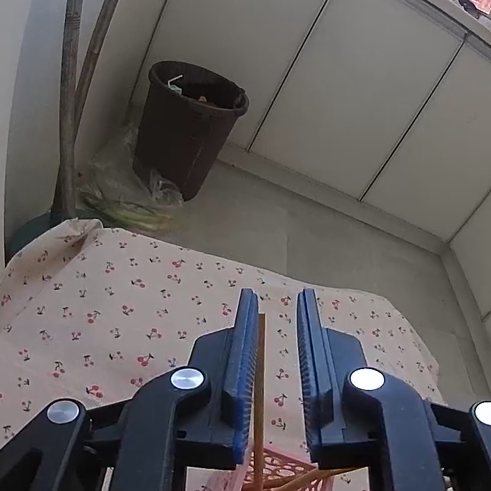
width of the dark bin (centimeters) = 21.1
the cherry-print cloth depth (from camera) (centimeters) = 39.6
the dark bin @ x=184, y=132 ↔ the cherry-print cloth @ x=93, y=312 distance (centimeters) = 57.2
